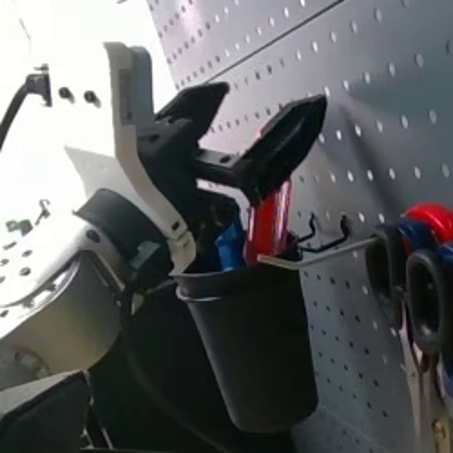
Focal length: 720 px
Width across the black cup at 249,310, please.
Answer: 0.061 m
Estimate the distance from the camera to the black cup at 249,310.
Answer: 0.410 m
